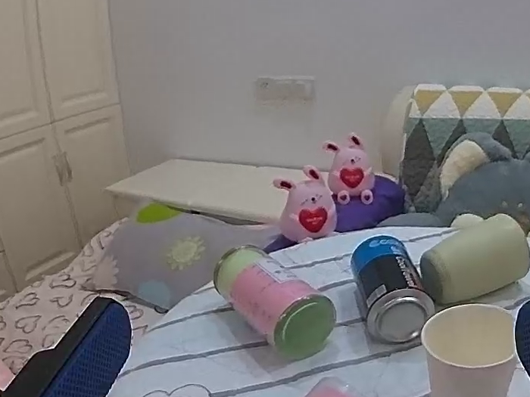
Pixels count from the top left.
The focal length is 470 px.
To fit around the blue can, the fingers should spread 59 mm.
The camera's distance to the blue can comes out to 396 mm.
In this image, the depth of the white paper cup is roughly 318 mm.
